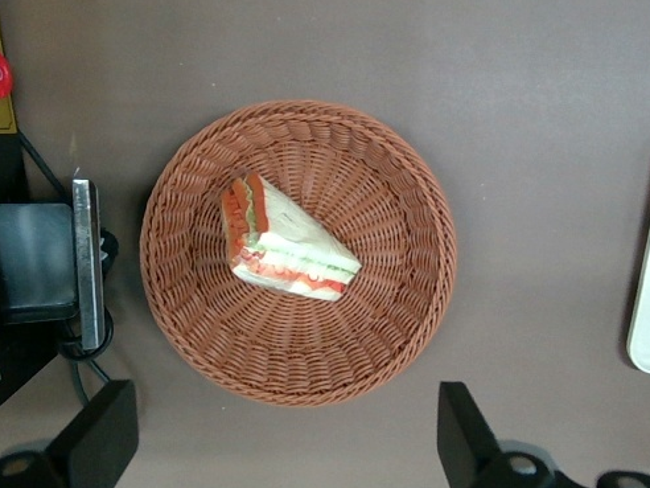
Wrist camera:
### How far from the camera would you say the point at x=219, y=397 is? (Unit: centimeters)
57.0 cm.

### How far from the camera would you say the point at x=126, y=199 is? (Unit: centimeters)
51.9 cm.

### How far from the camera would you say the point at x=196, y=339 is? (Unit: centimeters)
50.8 cm.

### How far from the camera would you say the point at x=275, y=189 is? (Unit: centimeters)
46.8 cm.

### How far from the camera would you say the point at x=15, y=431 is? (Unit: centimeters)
57.7 cm.

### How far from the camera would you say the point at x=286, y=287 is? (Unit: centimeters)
43.9 cm.

